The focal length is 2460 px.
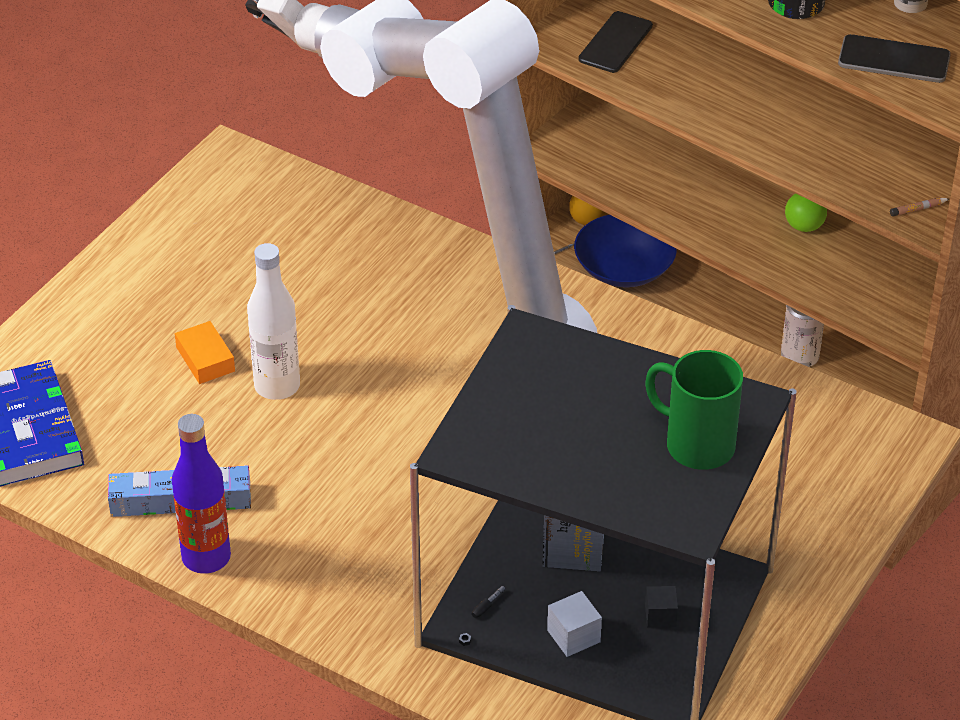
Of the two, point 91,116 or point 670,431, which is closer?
point 670,431

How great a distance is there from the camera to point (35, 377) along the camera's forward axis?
3.166m

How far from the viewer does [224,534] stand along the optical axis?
115.86 inches

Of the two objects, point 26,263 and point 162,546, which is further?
point 26,263

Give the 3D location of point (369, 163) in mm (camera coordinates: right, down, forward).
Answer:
(-223, -396, 4960)

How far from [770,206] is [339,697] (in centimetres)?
108.8

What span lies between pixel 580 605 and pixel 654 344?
50.9cm

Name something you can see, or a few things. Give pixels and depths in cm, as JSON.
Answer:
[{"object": "plug", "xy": [486, 603], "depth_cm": 290.6}, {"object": "bottle", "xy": [272, 329], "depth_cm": 308.8}]

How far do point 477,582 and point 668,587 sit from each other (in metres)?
0.230

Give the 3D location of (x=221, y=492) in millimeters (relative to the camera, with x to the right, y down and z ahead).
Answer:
(-304, 156, 2895)

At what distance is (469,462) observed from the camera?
2.677m

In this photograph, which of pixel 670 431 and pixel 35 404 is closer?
pixel 670 431

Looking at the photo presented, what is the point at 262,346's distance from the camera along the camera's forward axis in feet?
10.209

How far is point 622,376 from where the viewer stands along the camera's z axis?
9.092 ft

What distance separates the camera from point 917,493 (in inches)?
120.58

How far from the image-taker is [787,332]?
415.3 cm

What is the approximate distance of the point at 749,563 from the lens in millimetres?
2966

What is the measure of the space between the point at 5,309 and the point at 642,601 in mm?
2082
